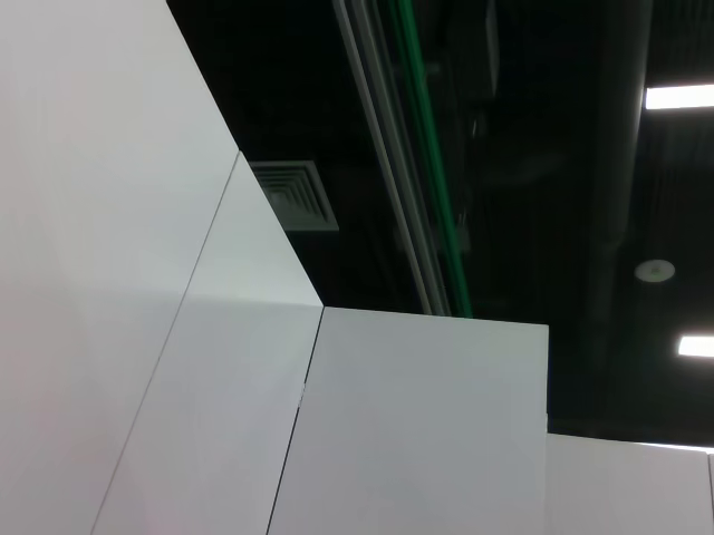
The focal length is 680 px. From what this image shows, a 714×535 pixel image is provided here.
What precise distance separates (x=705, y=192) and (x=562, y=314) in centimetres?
132.1

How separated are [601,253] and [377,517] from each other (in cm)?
289.0

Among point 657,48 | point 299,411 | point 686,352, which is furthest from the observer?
point 686,352

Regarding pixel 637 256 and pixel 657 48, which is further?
pixel 637 256

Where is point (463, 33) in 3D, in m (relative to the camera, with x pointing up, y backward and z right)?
(0.904, -2.610, 0.434)

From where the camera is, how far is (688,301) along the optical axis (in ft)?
12.164

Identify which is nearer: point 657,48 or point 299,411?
point 299,411

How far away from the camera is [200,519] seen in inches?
32.13

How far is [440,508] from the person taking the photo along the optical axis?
978 millimetres

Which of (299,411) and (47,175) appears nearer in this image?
(47,175)

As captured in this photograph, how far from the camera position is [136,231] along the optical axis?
72.1 cm

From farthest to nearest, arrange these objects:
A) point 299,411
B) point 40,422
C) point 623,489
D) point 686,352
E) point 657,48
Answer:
point 686,352, point 657,48, point 623,489, point 299,411, point 40,422

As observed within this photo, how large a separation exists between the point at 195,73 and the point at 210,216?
0.589 ft

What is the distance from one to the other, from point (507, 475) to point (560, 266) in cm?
289.4

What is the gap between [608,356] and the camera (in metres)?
4.417

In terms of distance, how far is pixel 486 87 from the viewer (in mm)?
2793

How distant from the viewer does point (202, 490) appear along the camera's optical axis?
0.826 metres

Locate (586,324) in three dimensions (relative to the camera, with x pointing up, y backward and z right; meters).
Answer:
(-0.333, -4.173, 1.444)

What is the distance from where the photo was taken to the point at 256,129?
314.6 centimetres

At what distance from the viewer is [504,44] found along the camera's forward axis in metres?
2.601

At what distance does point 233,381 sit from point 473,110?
7.403 ft

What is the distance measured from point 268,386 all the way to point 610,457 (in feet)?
3.326

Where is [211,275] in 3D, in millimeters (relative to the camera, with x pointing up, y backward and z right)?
(-7, -875, -178)
